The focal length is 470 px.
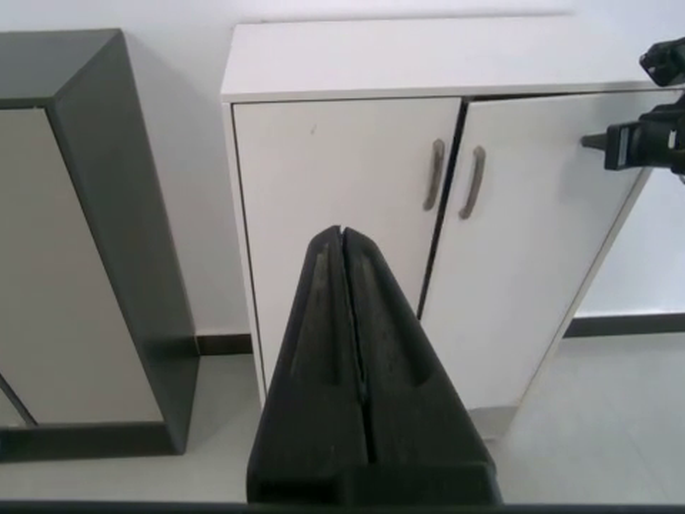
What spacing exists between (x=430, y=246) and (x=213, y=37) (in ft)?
1.41

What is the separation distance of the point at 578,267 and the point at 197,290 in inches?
27.90

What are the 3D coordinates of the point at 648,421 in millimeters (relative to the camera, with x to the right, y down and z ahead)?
(657, 357, 1076)

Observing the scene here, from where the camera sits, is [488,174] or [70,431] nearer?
[488,174]

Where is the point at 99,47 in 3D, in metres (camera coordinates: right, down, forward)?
(-0.307, -0.264, 0.577)

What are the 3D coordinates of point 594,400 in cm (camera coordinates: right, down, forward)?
(55.5, 31.9, 109.6)

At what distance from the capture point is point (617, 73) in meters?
0.53

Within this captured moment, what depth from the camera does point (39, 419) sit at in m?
0.80

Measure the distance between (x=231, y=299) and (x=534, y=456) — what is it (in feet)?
2.33

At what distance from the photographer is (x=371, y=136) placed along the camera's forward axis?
1.686 ft

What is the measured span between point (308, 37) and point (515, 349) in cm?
57.3

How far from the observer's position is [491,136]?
53.2 centimetres

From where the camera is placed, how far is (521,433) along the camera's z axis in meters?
1.03

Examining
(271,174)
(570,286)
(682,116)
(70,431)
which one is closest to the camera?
(682,116)

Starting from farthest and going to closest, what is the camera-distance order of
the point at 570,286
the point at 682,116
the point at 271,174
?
the point at 570,286 → the point at 271,174 → the point at 682,116

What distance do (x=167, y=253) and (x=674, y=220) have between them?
1.04m

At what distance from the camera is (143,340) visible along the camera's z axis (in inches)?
28.06

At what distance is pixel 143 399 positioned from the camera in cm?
78.7

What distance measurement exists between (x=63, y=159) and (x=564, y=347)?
1.12 metres

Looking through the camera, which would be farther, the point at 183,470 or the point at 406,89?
the point at 183,470

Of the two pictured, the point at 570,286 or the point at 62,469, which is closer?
the point at 570,286

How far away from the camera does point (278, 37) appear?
616 millimetres

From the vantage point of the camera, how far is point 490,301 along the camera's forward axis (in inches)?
28.04
